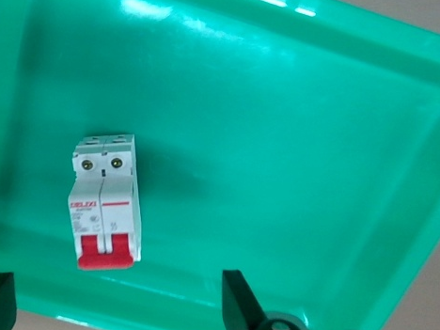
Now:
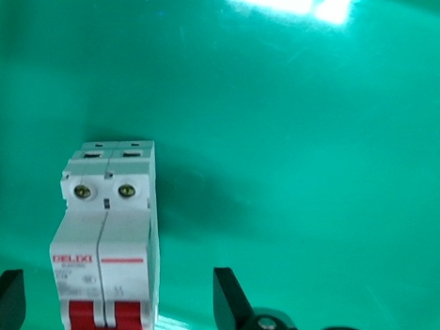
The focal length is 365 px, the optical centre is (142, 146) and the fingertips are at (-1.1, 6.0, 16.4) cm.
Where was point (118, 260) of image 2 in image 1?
[113, 204]
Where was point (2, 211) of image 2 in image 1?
[23, 191]
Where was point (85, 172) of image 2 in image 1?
[88, 152]
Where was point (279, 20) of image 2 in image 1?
[214, 49]
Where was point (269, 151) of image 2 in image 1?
[214, 139]
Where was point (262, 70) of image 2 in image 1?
[205, 83]
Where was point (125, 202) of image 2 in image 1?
[116, 171]
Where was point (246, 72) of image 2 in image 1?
[195, 85]
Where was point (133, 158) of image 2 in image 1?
[120, 143]
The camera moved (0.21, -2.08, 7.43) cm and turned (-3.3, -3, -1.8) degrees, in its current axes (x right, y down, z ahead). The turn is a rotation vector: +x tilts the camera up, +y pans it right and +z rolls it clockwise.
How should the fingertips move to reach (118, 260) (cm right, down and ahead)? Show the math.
In image 1: (113, 204)
Lens distortion: small
Corrected for the turn = (113, 204) rotated by (3.3, 3, 1.8) degrees = (131, 182)
Shift in y = 182 - 260 = -78 px
Pixels from centre = 182 - 146 = 36 px
Depth = (focal length * move down - pixels from centre * move ahead) / shift = (365 * (-2.08) - 36 * 7.43) / (-78) = (-759.2 - 267.48) / (-78) = -1026.68 / (-78) = 13.2 cm
Right of the camera = (x - centre x) * depth / focal length = (118 - 142) * 13.2 / 365 = -0.9 cm
Down from the camera = (y - centre y) * depth / focal length = (260 - 146) * 13.2 / 365 = 4.1 cm
From the fingertips = (right, down, depth) - fingertips = (-0.9, 4.1, 13.2) - (-1.1, 6.0, 16.4) = (0.2, -1.9, -3.2) cm
Would the fingertips close on that exact spot? no
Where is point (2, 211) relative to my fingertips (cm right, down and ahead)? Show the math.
In image 1: (23, 191)
Lens distortion: small
Corrected for the turn = (23, 191) rotated by (3.3, 3, 1.8) degrees = (43, 166)
Shift in y = 166 - 211 = -45 px
Pixels from centre = 166 - 146 = 20 px
Depth = (focal length * move down - pixels from centre * move ahead) / shift = (365 * (-2.08) - 20 * 7.43) / (-45) = (-759.2 - 148.6) / (-45) = -907.8 / (-45) = 20.2 cm
Right of the camera = (x - centre x) * depth / focal length = (2 - 142) * 20.2 / 365 = -7.7 cm
Down from the camera = (y - centre y) * depth / focal length = (211 - 146) * 20.2 / 365 = 3.6 cm
From the fingertips = (right, down, depth) - fingertips = (-7.7, 3.6, 20.2) - (-1.1, 6.0, 16.4) = (-6.6, -2.4, 3.8) cm
Would the fingertips close on that exact spot? no
